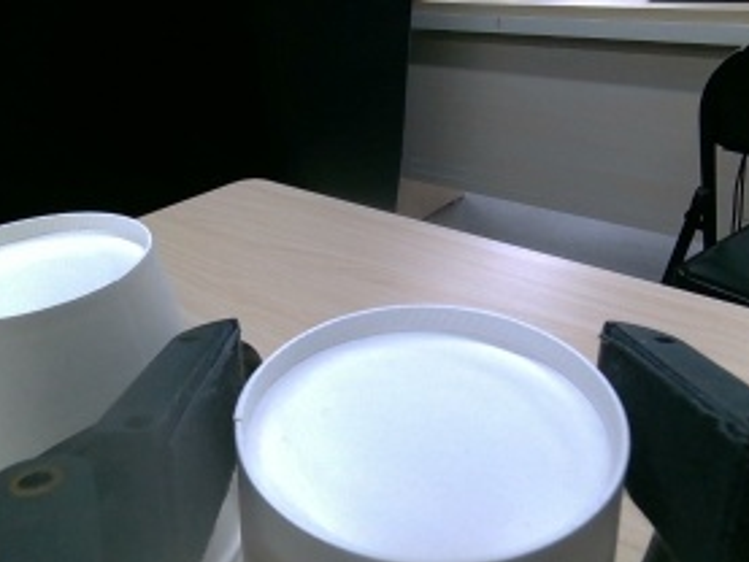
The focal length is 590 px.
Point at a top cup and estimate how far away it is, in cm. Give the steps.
Pixel: (431, 447)
Opposite edges: (242, 476), (623, 476)
Apparent size = 623 - 242 = 381 px
Actual size ≈ 4.5 cm
Distance = focal length × actual size / apparent size = 590 × 4.5 / 381 = 7.0 cm
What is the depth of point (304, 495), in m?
0.07
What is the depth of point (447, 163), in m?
1.67
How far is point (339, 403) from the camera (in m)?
0.08
